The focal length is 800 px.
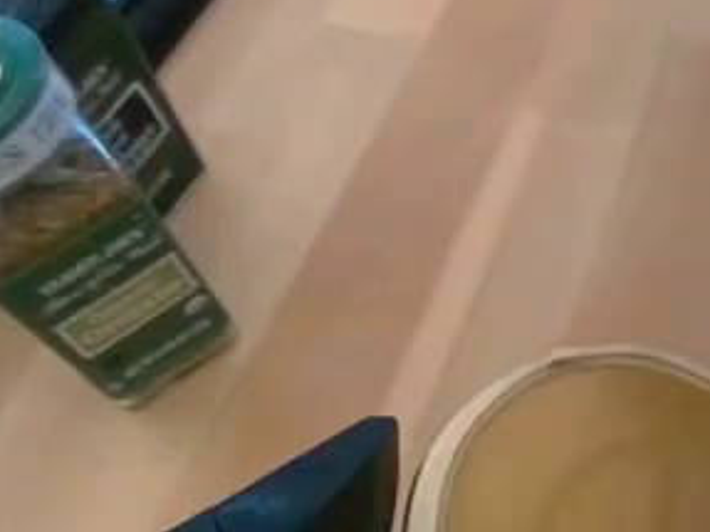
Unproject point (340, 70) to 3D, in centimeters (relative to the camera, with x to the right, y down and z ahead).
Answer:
(-0.4, -7.6, 32.7)

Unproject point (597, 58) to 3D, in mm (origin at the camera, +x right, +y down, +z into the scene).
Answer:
(93, -81, 302)

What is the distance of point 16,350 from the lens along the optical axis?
0.28 m

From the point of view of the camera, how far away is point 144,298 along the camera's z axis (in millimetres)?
232

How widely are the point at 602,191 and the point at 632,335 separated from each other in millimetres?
57

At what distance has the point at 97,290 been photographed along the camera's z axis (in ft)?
0.72

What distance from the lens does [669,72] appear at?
0.29 m

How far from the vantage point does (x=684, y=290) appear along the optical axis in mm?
239

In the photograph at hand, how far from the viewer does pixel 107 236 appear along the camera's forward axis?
0.21m

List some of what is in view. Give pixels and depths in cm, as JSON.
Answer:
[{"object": "dark tin", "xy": [92, 70], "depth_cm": 25.8}, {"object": "green-lidded jar", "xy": [30, 209], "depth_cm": 19.6}, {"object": "tan-topped jar", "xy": [604, 523], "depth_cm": 10.1}]

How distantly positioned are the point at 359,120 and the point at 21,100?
0.471 ft

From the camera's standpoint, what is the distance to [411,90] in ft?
1.03

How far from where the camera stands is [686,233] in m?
0.25

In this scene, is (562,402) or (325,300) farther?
(325,300)

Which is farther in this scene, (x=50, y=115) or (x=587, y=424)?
(x=50, y=115)

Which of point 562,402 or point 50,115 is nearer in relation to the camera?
point 562,402

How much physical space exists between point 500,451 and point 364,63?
0.792 feet

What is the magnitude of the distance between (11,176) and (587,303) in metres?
0.16
